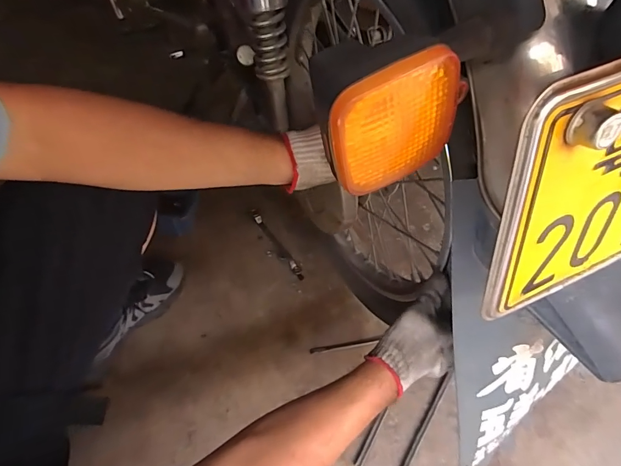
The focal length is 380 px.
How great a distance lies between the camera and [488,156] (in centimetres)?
27.0

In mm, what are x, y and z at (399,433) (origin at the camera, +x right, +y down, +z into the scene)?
(159, 359, 679)

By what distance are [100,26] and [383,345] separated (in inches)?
60.08

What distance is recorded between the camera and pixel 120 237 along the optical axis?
19.00 inches

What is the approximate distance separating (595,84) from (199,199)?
2.717 feet

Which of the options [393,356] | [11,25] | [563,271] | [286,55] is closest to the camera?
[563,271]

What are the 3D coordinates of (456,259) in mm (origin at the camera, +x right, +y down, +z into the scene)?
(119, 21, 307)

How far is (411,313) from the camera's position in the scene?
16.04 inches

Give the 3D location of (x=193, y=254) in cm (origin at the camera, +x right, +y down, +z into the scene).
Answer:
(-26.3, 4.7, 84.8)

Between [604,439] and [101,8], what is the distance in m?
1.858

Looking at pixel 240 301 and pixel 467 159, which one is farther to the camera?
pixel 240 301

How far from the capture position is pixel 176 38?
2.787 ft

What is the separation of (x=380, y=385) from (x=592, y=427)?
0.577 m

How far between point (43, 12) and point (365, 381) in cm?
164.0

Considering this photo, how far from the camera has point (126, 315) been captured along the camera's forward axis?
0.675 metres

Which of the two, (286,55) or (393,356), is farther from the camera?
(286,55)

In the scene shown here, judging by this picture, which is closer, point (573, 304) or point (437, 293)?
point (573, 304)

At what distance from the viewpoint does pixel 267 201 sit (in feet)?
2.945

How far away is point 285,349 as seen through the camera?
0.743 metres

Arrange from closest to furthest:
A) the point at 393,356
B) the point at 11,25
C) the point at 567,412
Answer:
1. the point at 393,356
2. the point at 567,412
3. the point at 11,25

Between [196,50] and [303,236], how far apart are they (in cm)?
49.5

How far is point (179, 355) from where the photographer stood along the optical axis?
0.731m

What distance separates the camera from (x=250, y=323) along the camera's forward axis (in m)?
0.776
